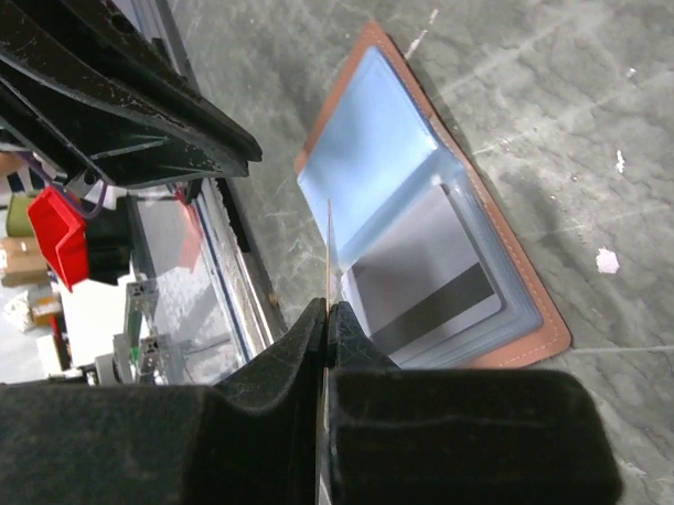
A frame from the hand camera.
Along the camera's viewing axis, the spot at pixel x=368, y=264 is 21 cm out.
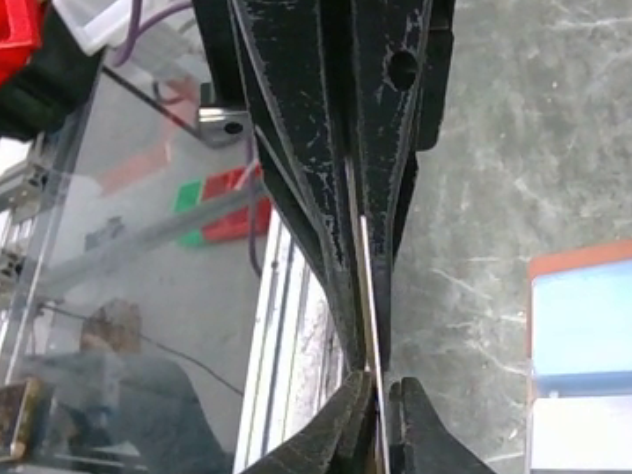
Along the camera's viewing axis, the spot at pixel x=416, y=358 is 42 cm out.
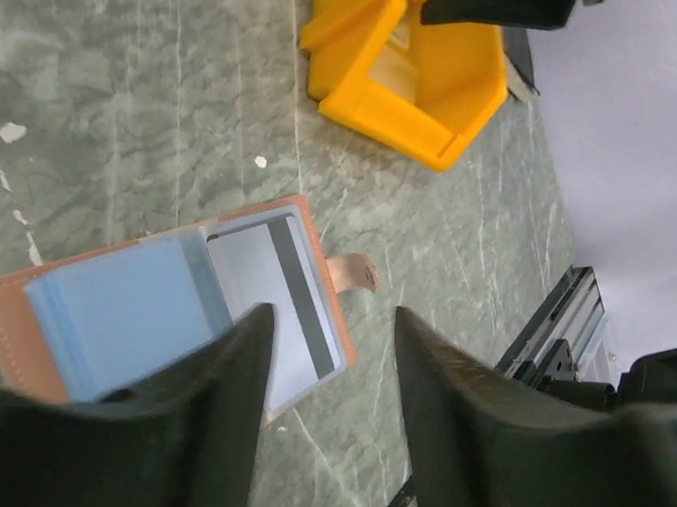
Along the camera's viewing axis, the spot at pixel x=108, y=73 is 19 cm out.
